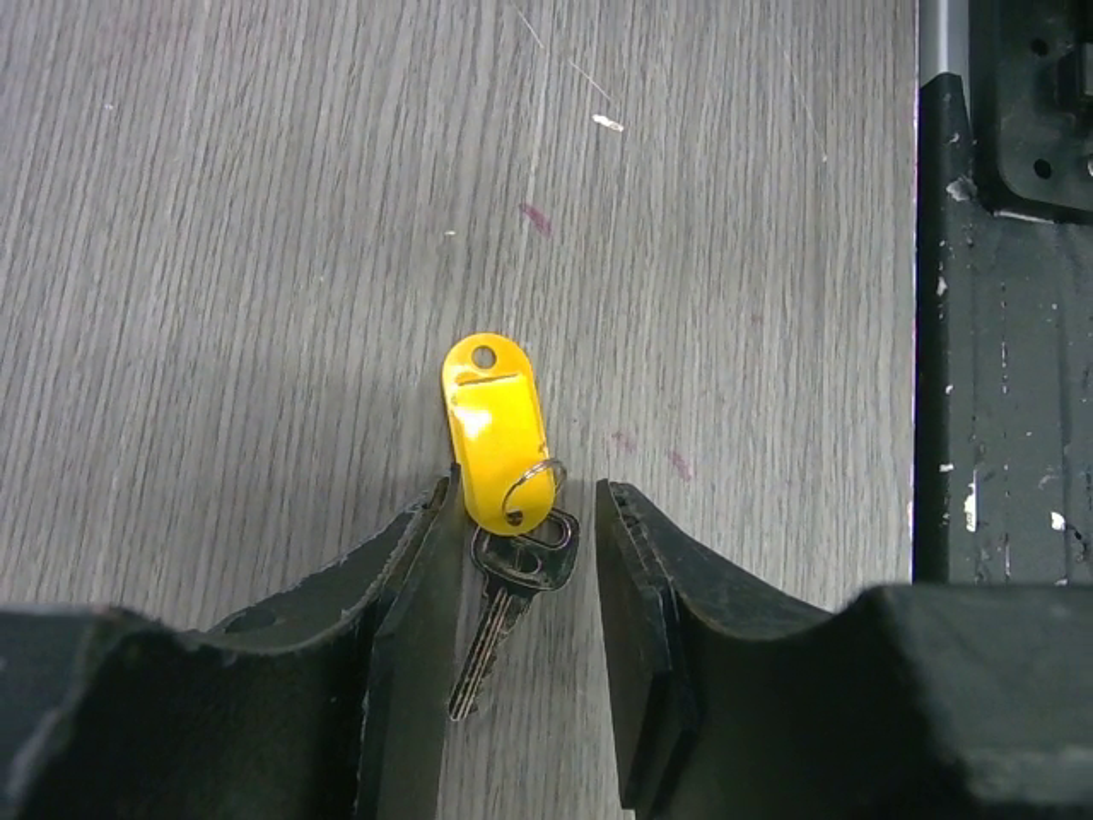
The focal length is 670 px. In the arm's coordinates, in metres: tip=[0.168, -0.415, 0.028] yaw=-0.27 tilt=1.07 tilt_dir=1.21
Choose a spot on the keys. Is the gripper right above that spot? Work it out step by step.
Keys: pixel (499, 513)
Going straight down, the gripper lands at: (533, 495)
Error right in the picture ≈ -0.007 m
Error up in the picture ≈ -0.004 m
Picture right, in the arm's axes = (cos(yaw), sin(yaw)) = (cos(-0.27), sin(-0.27)) = (0.964, -0.267)
Picture up, in the arm's axes = (-sin(yaw), cos(yaw)) = (0.267, 0.964)
Move = error right × picture right + error up × picture up = -0.007 × (0.964, -0.267) + (-0.004) × (0.267, 0.964) = (-0.008, -0.002) m
Target = tip + move = (0.168, -0.415) + (-0.008, -0.002) = (0.160, -0.417) m
Length of the move = √((-0.008)² + (-0.002)²) = 0.008 m
Lined up (within 0.02 m)? 0.008 < 0.02, so yes
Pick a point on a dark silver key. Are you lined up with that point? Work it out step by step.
Dark silver key: pixel (496, 607)
Going straight down, the gripper lands at: (533, 495)
Error right in the picture ≈ -0.007 m
Error up in the picture ≈ -0.025 m
Picture right, in the arm's axes = (cos(yaw), sin(yaw)) = (cos(-0.27), sin(-0.27)) = (0.964, -0.267)
Picture up, in the arm's axes = (-sin(yaw), cos(yaw)) = (0.267, 0.964)
Move = error right × picture right + error up × picture up = -0.007 × (0.964, -0.267) + (-0.025) × (0.267, 0.964) = (-0.013, -0.022) m
Target = tip + move = (0.168, -0.415) + (-0.013, -0.022) = (0.155, -0.437) m
Length of the move = √((-0.013)² + (-0.022)²) = 0.026 m
Lined up (within 0.02 m)? 0.026 ≥ 0.02, so no
